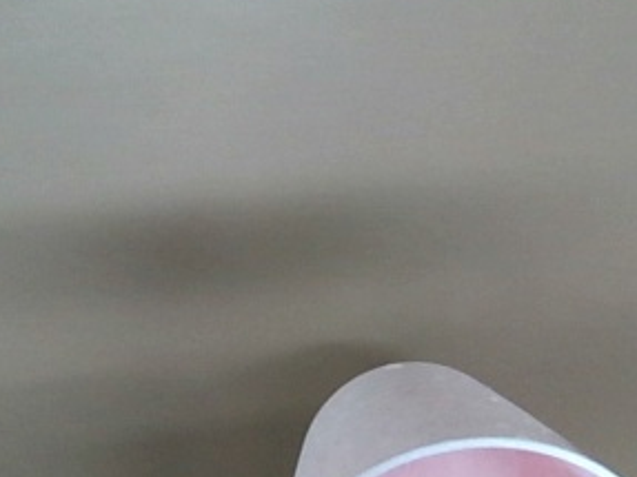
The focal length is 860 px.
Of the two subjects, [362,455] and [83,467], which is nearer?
[362,455]

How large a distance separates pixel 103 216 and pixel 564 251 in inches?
6.16

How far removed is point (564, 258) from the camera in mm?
299

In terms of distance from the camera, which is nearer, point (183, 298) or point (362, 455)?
point (362, 455)

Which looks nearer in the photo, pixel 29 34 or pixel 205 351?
pixel 29 34

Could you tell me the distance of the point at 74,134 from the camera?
0.894ft

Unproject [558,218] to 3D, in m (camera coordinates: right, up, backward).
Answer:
(0.083, 0.007, -0.296)

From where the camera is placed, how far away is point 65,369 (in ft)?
0.93

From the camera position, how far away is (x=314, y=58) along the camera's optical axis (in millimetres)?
278

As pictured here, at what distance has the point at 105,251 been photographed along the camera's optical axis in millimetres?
279

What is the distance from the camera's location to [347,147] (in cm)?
28.4

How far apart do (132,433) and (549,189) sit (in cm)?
16.4

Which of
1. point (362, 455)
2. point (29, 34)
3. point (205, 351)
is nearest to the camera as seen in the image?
point (362, 455)

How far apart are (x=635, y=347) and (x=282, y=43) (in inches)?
6.46

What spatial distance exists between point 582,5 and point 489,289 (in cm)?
9.9

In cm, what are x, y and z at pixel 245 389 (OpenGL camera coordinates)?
(-2.5, -5.2, -29.1)

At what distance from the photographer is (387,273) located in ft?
0.96

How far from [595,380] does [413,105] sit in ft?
0.39

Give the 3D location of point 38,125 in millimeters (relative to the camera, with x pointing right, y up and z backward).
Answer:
(-87, 35, -271)

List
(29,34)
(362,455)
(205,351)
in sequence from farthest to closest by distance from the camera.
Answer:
(205,351) > (29,34) > (362,455)

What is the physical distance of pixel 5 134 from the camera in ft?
0.89

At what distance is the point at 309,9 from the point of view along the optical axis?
0.28 m
